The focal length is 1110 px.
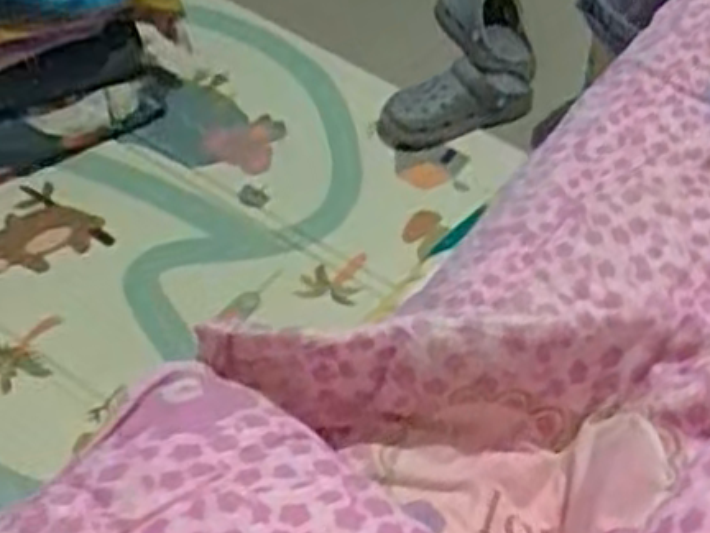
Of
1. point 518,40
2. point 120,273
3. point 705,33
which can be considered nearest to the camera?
point 705,33

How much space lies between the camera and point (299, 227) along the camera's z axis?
1520 millimetres

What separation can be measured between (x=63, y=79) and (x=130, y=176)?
0.153m

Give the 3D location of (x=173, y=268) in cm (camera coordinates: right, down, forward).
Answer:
(-23.0, 0.3, 144.4)

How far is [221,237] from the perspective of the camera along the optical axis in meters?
1.492

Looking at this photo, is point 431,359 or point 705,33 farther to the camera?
point 705,33

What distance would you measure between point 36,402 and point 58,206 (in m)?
0.285

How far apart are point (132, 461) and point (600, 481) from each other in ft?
0.823

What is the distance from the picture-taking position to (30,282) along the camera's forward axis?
1422mm

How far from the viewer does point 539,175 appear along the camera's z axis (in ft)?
2.732

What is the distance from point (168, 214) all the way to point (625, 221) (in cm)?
85.0

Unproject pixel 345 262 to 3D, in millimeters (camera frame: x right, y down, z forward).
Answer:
(-11, -5, 1455)

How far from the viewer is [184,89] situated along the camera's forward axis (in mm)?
1648

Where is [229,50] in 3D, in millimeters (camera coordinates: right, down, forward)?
(-185, -320, 1669)

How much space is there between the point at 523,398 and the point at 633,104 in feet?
1.104

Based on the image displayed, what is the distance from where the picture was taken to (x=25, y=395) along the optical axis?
4.355 ft

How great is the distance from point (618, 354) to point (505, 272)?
0.140 meters

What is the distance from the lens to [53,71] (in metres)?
1.500

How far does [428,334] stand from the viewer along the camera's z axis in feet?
2.016

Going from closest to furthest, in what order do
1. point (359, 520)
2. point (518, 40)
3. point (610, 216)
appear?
1. point (359, 520)
2. point (610, 216)
3. point (518, 40)

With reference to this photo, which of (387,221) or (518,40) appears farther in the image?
(518,40)

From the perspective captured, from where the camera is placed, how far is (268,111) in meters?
1.692

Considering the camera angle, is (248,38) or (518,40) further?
(518,40)
